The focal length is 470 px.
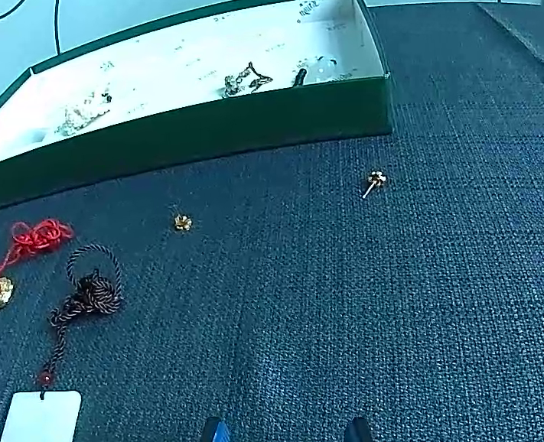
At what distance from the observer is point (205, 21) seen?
0.41m

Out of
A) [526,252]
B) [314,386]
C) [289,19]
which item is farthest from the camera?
[289,19]

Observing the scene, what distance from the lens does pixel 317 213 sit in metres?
0.21

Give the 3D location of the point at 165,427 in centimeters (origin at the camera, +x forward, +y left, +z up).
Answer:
(14.6, 3.7, -6.9)

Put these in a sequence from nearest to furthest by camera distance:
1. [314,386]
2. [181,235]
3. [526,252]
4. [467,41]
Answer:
[314,386] → [526,252] → [181,235] → [467,41]

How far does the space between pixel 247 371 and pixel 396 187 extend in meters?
0.11

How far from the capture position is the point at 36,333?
19.5 cm

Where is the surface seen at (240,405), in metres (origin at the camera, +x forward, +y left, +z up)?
(0.147, 0.011, -0.061)

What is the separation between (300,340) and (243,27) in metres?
0.33

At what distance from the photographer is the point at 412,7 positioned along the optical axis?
1.333 feet

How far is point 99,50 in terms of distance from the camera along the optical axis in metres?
0.43

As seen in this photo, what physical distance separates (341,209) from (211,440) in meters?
0.13

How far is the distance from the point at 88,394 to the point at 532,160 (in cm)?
23.0

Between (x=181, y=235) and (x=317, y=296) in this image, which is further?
(x=181, y=235)

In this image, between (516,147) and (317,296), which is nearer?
(317,296)

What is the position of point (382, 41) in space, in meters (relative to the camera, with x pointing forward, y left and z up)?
(0.348, -0.084, 0.145)

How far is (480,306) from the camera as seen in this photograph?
156 mm

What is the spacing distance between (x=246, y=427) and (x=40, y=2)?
0.52 metres

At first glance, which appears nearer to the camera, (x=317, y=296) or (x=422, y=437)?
(x=422, y=437)

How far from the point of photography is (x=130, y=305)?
19.3cm

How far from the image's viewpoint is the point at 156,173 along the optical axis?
0.875 feet

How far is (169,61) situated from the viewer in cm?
40.5

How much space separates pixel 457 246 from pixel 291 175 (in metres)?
0.09
